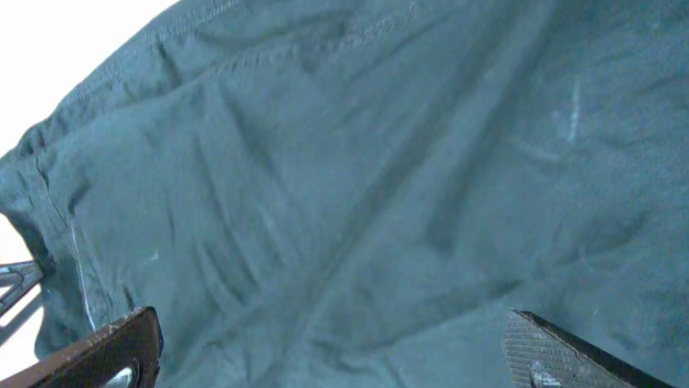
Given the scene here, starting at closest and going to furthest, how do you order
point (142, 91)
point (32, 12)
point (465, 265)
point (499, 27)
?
point (499, 27) → point (465, 265) → point (142, 91) → point (32, 12)

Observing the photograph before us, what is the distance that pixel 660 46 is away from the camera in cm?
16.1

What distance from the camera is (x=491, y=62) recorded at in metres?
0.186

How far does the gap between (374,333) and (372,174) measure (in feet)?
0.335

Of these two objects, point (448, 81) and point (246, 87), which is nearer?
point (448, 81)

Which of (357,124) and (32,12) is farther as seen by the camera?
(32,12)

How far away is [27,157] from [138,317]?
357 millimetres

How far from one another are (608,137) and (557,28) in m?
0.059

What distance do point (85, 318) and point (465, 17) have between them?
1.306 feet

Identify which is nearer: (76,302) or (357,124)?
(357,124)

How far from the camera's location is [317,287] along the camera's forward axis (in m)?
0.239

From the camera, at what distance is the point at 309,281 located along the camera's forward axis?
0.789ft

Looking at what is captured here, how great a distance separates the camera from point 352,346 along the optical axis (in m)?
0.236

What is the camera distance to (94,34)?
0.280 metres

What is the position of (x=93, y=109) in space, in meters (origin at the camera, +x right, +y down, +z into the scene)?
(-0.208, -0.070, 0.292)

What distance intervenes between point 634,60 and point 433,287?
150 millimetres

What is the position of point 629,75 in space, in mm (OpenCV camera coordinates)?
(133, -55, 167)

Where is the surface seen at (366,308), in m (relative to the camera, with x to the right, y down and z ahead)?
(0.014, 0.074, 0.229)

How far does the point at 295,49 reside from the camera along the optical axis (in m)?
0.222

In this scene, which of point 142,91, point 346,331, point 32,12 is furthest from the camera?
point 32,12

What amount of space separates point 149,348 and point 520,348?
92 mm

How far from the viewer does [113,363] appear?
74mm

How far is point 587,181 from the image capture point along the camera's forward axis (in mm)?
178
